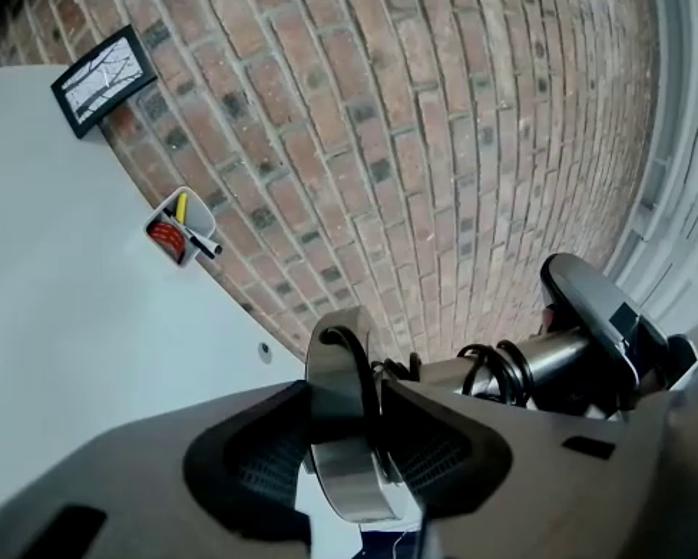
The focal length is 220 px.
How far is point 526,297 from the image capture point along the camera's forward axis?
0.803 m

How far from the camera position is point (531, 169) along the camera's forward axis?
1.323ft

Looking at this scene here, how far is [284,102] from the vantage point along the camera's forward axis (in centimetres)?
26.0

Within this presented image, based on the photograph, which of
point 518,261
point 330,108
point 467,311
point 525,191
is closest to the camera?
point 330,108

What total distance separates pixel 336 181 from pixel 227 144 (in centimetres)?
19.0

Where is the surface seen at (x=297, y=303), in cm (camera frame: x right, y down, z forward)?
(-13.1, 6.0, 54.0)

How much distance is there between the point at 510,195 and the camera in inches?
17.49

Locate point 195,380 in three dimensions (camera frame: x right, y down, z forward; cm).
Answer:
(-24.3, 16.2, 28.3)

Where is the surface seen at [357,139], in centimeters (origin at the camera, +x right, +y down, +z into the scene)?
(1.5, -22.9, 31.9)

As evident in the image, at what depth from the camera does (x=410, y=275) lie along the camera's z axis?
1.831ft

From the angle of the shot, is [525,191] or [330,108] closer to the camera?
[330,108]

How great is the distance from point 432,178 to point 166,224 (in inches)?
18.32

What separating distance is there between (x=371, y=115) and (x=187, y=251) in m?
0.364

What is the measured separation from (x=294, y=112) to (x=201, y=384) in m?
0.451

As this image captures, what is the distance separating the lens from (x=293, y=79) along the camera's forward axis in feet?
0.788

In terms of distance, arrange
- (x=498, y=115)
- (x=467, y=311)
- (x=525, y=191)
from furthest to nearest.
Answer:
1. (x=467, y=311)
2. (x=525, y=191)
3. (x=498, y=115)

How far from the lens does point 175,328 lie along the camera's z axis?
285 mm

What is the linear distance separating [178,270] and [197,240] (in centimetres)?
5.4

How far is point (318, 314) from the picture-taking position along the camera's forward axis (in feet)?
1.917

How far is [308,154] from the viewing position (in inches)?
12.60

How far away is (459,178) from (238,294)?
553mm

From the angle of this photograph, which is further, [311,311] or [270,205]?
[311,311]

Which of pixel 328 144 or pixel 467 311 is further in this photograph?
pixel 467 311
